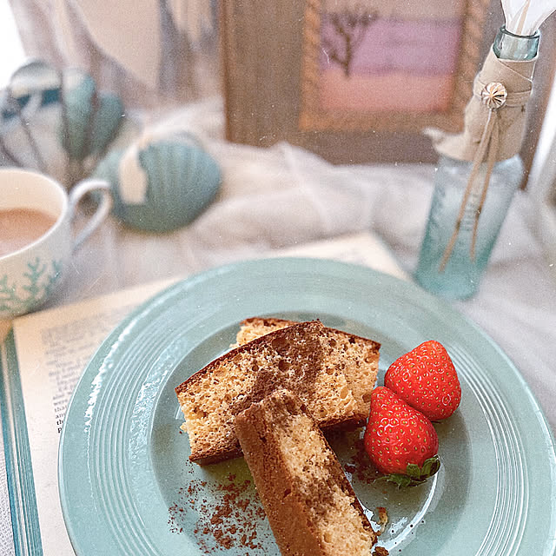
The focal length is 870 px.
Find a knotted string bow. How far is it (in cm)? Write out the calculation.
Pixel: (485, 153)
Edge pixels: (443, 269), (502, 83)
Span in pixels = √((502 - 443)² + (269 - 83)²) = 195 px
True span ≈ 10.3 cm
Depth = focal length · true span / span in pixels = 870 · 10.3 / 195 = 46.0 cm
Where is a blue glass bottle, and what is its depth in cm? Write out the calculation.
Pixel: (451, 199)
Edge pixels: (440, 295), (521, 37)
Span in pixels = √((521 - 440)² + (295 - 37)²) = 270 px
True span ≈ 16.5 cm
Depth = focal length · true span / span in pixels = 870 · 16.5 / 270 = 53.2 cm
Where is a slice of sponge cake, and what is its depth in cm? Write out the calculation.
Pixel: (259, 381)
Edge pixels: (184, 414), (344, 364)
Span in pixels = √((344 - 184)² + (414 - 364)²) = 168 px
True span ≈ 8.6 cm
Depth = focal length · true span / span in pixels = 870 · 8.6 / 168 = 44.5 cm
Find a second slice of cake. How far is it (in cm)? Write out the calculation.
Pixel: (301, 480)
Edge pixels: (257, 404), (342, 555)
Span in pixels = √((342 - 257)² + (555 - 404)²) = 173 px
True span ≈ 8.2 cm
Depth = focal length · true span / span in pixels = 870 · 8.2 / 173 = 41.2 cm
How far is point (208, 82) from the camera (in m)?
0.590
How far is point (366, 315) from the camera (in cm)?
50.9
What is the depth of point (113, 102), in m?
0.594
